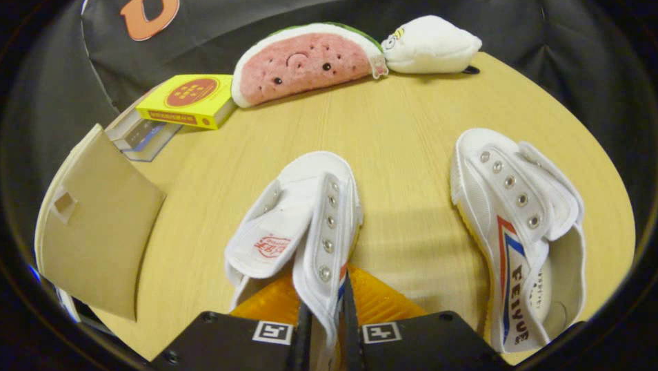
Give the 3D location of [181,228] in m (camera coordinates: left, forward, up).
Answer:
(0.177, 0.219, -0.063)

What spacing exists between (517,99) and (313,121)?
1.215ft

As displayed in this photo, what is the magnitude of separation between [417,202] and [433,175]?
42mm

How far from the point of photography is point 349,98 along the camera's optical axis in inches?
13.81

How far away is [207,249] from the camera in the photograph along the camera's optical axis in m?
0.19

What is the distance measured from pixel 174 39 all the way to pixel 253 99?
54.6cm

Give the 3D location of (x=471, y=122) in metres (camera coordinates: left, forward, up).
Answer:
(-0.195, 0.247, 0.094)

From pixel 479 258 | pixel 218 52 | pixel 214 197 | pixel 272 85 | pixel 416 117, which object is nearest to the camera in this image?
pixel 479 258

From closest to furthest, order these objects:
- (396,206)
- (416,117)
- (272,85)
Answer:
1. (396,206)
2. (416,117)
3. (272,85)

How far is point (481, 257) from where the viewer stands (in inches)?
5.37

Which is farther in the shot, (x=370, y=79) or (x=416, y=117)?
(x=370, y=79)

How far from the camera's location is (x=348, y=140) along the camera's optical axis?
274mm

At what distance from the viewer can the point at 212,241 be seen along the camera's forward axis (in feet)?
0.65

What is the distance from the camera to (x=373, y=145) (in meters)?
0.26

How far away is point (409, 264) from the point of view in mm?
148

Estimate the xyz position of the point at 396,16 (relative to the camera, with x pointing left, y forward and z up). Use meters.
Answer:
(-0.191, 0.427, 0.544)

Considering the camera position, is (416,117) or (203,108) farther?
(203,108)

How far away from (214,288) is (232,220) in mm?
86

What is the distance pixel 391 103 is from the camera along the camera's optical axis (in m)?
0.32

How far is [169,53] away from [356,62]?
69.5 cm

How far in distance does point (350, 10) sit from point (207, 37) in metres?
0.45

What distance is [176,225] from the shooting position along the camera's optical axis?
223 millimetres

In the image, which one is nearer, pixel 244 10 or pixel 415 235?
pixel 415 235
